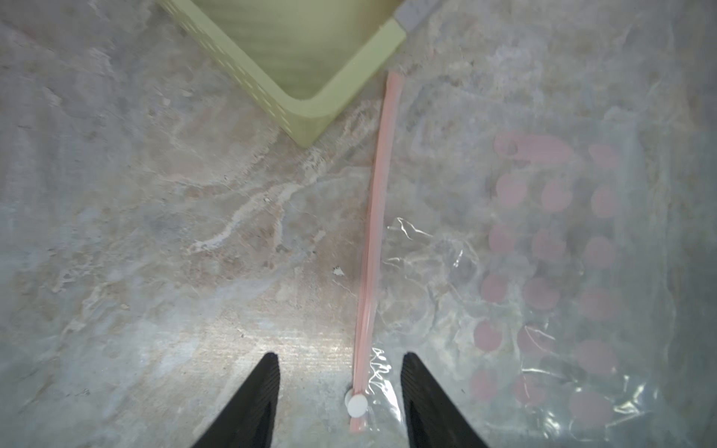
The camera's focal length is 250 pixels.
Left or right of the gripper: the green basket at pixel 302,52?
left
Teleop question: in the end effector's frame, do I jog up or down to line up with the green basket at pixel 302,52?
up
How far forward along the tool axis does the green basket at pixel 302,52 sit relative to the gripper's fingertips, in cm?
18.0 cm
